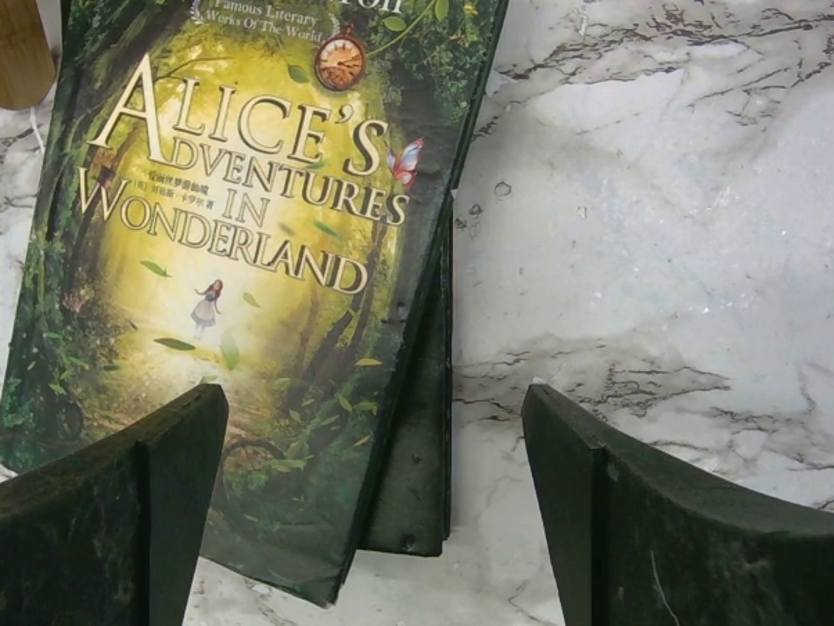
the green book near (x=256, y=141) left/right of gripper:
left
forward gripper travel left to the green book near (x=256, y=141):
9 centimetres
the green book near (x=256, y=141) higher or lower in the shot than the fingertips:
higher
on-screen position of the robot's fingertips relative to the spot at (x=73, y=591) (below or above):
above
